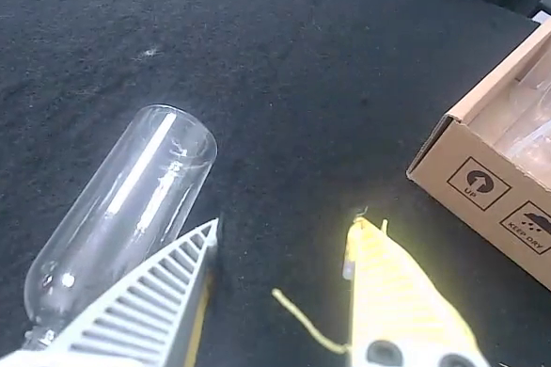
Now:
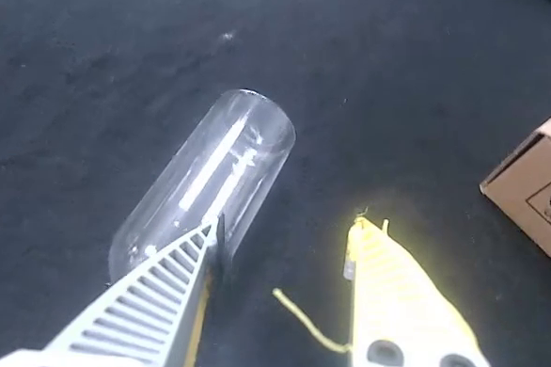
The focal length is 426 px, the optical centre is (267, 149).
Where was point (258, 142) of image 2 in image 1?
[182, 154]
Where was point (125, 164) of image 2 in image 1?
[46, 191]
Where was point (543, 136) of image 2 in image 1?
[452, 119]
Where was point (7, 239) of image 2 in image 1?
out of view
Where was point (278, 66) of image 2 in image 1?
[203, 76]
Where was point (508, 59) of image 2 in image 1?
[426, 49]
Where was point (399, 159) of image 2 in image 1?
[327, 155]
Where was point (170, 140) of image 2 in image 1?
[93, 162]
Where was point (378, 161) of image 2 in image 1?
[307, 159]
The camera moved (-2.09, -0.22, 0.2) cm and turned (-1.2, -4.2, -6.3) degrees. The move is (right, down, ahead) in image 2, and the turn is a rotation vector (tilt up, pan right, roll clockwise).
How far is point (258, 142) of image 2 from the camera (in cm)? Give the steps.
In image 1: (182, 154)
Lens distortion: small
With the camera's turn undone = (182, 154) rotated by (1.2, 4.2, 6.3) degrees = (214, 138)
Disparity in x = 214 - 258 = -44 px
Pixels from centre = 214 - 267 = -53 px
Depth = (focal length * move right - pixels from centre * move ahead) / disparity = (426 * (-2.09) - (-53) * 0.2) / (-44) = (-890.34 - (-10.6)) / (-44) = -879.74 / (-44) = 20.0 cm
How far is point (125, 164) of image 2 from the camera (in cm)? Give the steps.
In image 1: (46, 191)
Lens distortion: small
With the camera's turn undone = (46, 191) rotated by (1.2, 4.2, 6.3) degrees = (82, 159)
Disparity in x = 82 - 125 = -43 px
Pixels from centre = 82 - 267 = -185 px
Depth = (focal length * move right - pixels from centre * move ahead) / disparity = (426 * (-2.09) - (-185) * 0.2) / (-43) = (-890.34 - (-37)) / (-43) = -853.34 / (-43) = 19.8 cm
